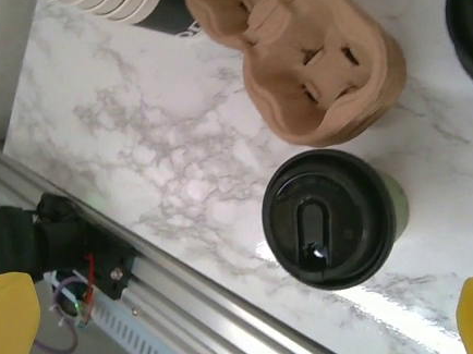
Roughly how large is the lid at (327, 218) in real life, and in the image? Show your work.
Real size ~ 8.8 cm
Edge pixels: (268, 183), (388, 255)
Size in pixels = sqrt((388 - 268)**2 + (255 - 183)**2) = 140 px
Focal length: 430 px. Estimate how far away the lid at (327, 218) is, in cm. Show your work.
Depth = focal length * real size / size in pixels = 430 * 8.8 / 140 = 27.0 cm
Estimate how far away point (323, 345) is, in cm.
38.3
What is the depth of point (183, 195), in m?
0.484
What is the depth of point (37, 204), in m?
0.594
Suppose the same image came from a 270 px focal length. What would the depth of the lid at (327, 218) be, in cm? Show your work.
Depth = focal length * real size / size in pixels = 270 * 8.8 / 140 = 17.0 cm
